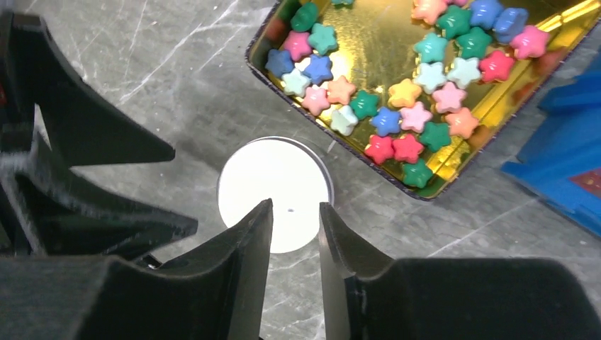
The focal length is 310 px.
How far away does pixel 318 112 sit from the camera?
0.255 m

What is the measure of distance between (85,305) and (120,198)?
0.146m

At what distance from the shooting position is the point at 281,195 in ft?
0.698

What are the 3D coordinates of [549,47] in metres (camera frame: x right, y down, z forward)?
(0.175, -0.087, 0.218)

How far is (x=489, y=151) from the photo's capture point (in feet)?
0.815

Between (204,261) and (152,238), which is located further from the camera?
(152,238)

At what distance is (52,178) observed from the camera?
115 mm

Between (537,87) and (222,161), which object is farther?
(222,161)

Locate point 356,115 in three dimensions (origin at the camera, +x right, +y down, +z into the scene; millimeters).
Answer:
(41, -43, 248)

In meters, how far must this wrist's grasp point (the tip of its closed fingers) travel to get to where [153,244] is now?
0.102

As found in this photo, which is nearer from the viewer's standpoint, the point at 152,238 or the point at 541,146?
the point at 152,238

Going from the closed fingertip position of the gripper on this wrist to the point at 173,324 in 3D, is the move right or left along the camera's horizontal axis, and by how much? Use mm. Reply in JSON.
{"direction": "left", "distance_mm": 16}

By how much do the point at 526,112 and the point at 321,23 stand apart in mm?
179

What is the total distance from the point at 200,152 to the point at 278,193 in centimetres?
12.0

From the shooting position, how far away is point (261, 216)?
0.394 feet

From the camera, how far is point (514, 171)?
206 millimetres

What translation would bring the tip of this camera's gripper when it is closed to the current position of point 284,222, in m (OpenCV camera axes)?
(-0.009, 0.019, 0.066)

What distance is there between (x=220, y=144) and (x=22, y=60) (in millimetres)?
149

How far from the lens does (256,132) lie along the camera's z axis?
28.1cm

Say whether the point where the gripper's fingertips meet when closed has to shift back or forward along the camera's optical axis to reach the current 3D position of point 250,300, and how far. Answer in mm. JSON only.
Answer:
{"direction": "back", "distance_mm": 51}

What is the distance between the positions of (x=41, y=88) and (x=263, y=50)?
14.3cm

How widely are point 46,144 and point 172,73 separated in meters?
0.191

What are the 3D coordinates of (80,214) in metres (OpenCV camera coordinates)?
(-0.107, 0.022, 0.144)

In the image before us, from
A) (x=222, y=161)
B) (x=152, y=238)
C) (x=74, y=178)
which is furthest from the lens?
(x=222, y=161)

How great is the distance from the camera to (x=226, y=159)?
0.953 ft

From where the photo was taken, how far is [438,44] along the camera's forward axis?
230mm

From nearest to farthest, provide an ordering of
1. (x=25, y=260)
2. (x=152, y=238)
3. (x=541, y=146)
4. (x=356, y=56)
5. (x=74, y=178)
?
(x=25, y=260), (x=74, y=178), (x=152, y=238), (x=541, y=146), (x=356, y=56)
